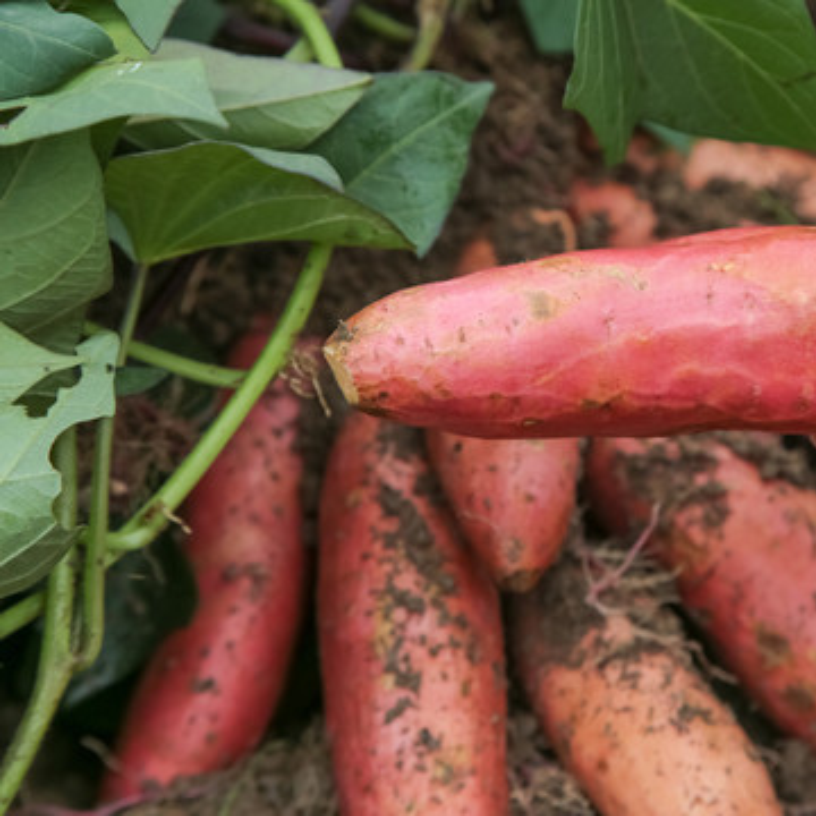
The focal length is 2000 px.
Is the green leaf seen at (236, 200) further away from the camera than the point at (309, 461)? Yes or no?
No.
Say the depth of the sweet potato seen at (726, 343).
50.9 cm.
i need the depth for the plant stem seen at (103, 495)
53.3 cm.
